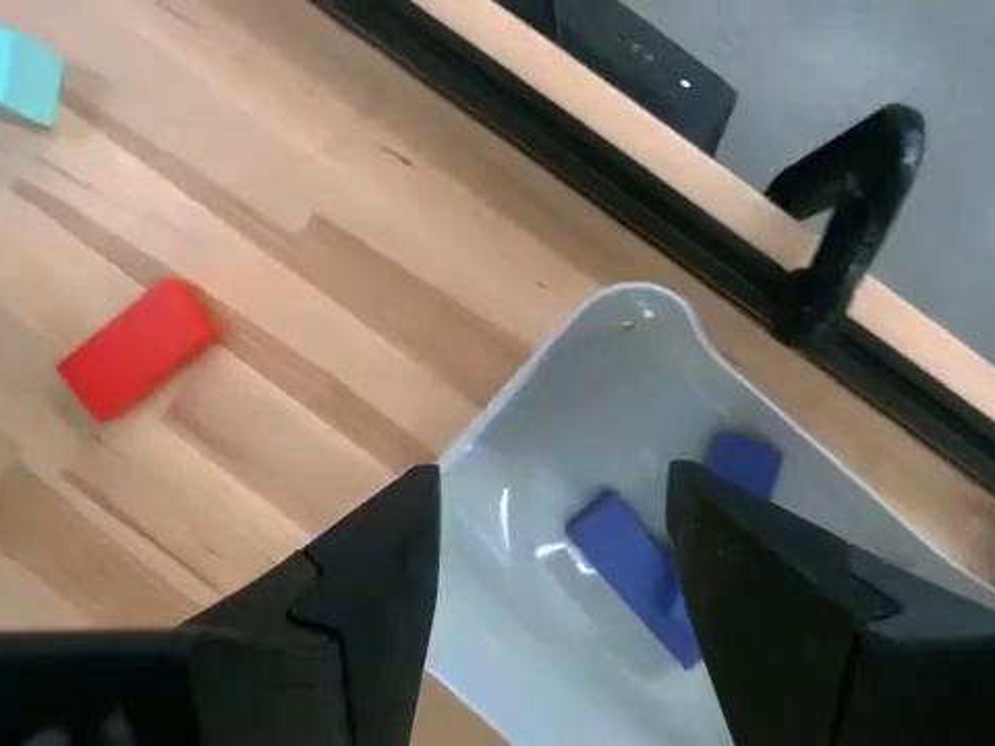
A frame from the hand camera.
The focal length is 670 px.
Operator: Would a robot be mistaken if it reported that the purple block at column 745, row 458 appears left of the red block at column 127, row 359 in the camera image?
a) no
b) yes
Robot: b) yes
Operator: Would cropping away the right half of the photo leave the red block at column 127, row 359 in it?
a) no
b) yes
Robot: b) yes
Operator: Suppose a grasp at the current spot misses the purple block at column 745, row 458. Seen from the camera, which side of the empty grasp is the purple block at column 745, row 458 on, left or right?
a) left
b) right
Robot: b) right
